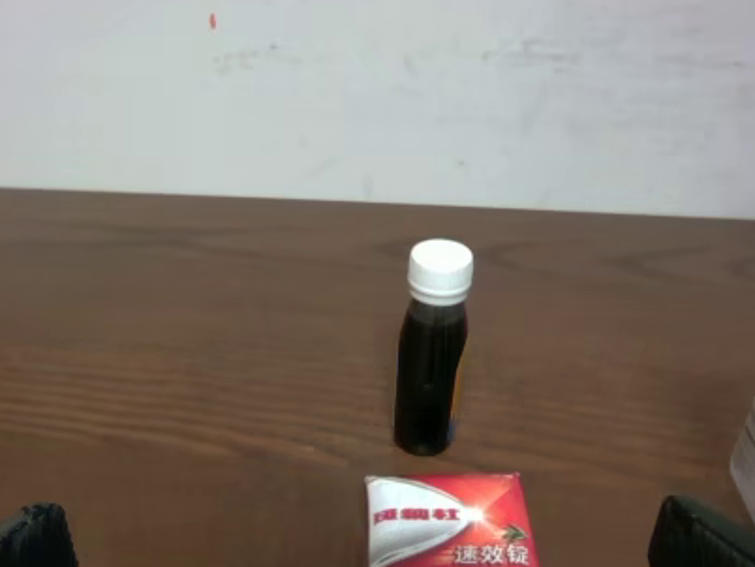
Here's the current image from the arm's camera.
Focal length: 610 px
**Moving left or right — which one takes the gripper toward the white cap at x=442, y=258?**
right

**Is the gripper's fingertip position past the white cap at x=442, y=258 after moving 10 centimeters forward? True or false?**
false

